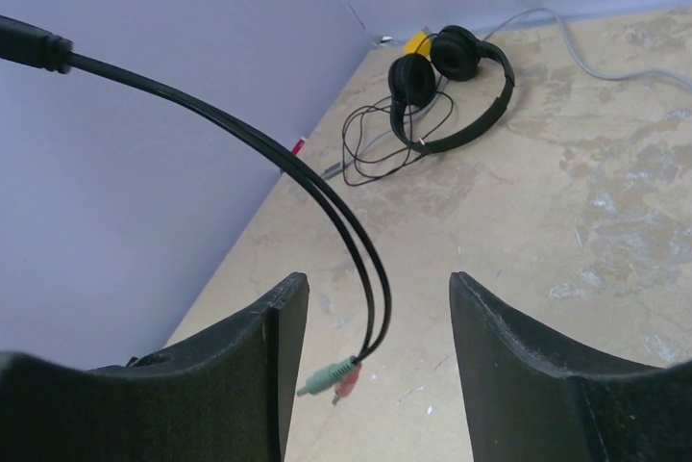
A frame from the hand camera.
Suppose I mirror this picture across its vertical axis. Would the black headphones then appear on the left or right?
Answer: Left
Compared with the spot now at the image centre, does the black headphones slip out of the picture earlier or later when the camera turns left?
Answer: Earlier
